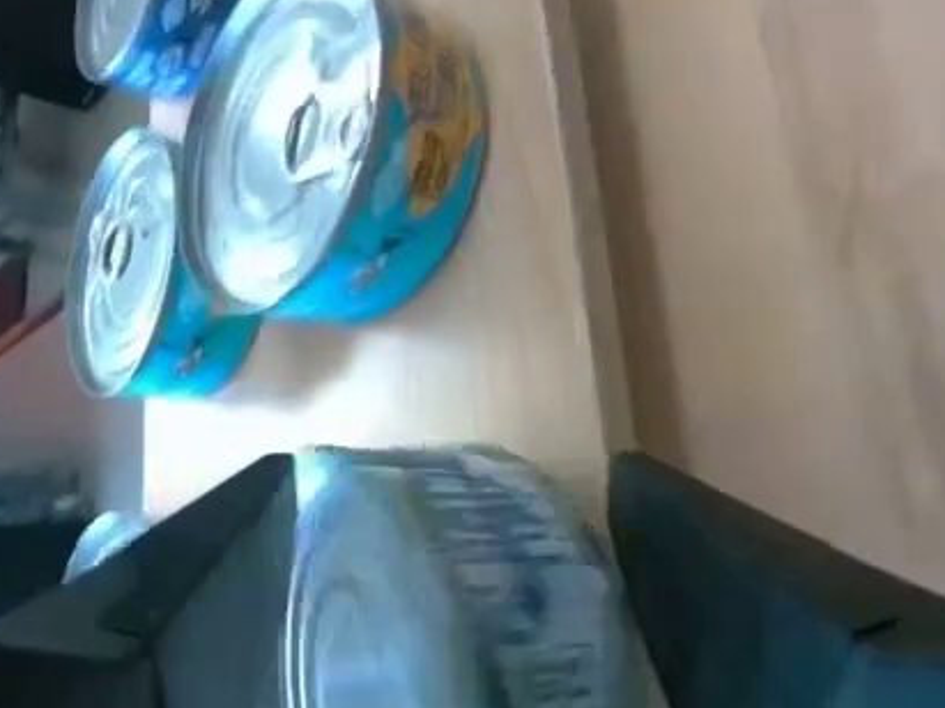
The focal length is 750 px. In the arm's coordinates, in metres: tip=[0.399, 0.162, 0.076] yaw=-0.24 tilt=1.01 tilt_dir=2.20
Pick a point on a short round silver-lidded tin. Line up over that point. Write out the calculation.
Short round silver-lidded tin: at (435, 628)
Going straight down, the gripper lands at: (462, 491)
Gap right in the picture ~ -0.001 m
Gap up in the picture ~ -0.019 m
Picture right, in the arm's axes = (cos(yaw), sin(yaw)) = (cos(-0.24), sin(-0.24)) = (0.971, -0.238)
Picture up, in the arm's axes = (-sin(yaw), cos(yaw)) = (0.238, 0.971)
Move = gap right * picture right + gap up * picture up = -0.001 * (0.971, -0.238) + (-0.019) * (0.238, 0.971) = (-0.005, -0.018) m
Target = tip + move = (0.399, 0.162) + (-0.005, -0.018) = (0.394, 0.144) m
Length of the move = sqrt((-0.005)**2 + (-0.018)**2) = 0.019 m
Already lined up (within 0.02 m)? 0.019 < 0.02, so yes
